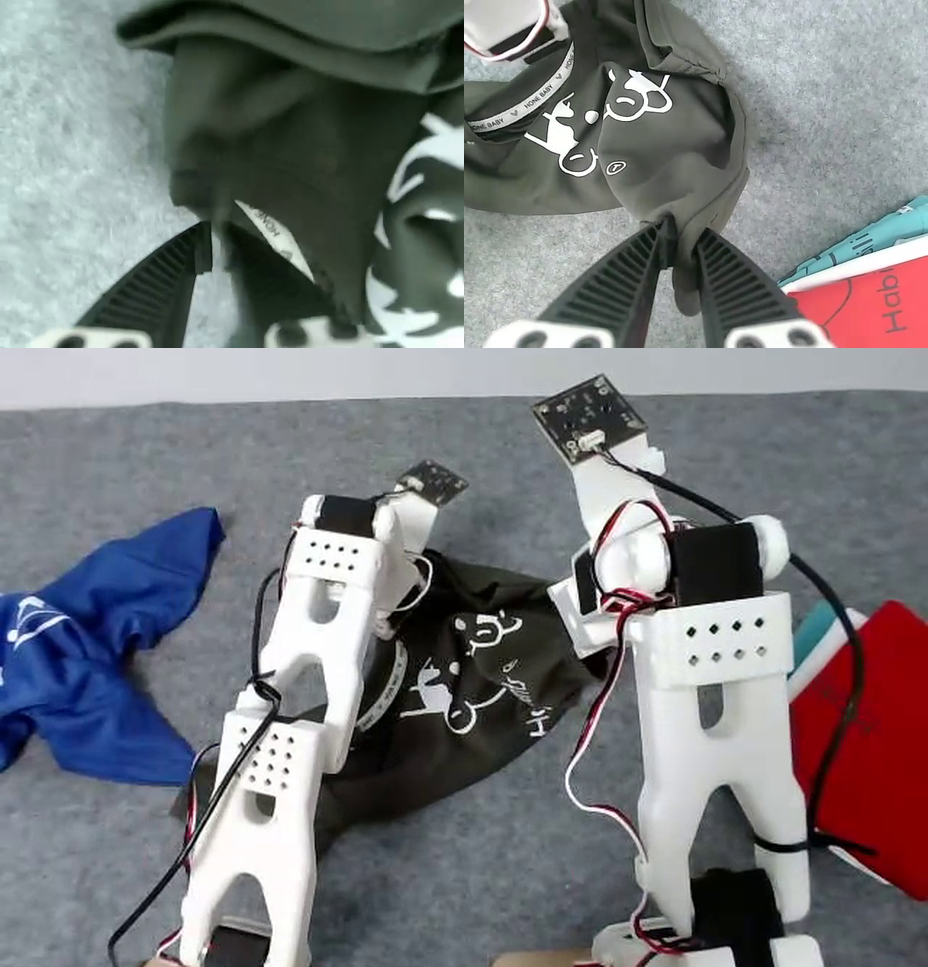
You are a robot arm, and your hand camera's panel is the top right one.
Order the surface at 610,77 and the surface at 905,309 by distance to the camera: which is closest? The surface at 610,77.
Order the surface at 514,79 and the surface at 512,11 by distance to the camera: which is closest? The surface at 512,11.
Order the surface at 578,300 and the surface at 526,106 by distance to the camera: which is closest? The surface at 578,300.
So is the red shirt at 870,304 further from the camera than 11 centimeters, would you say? Yes.
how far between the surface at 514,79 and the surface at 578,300 21.9 centimeters.
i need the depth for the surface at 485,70 26.0 centimeters.
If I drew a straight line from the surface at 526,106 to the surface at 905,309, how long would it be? 33.9 centimeters.
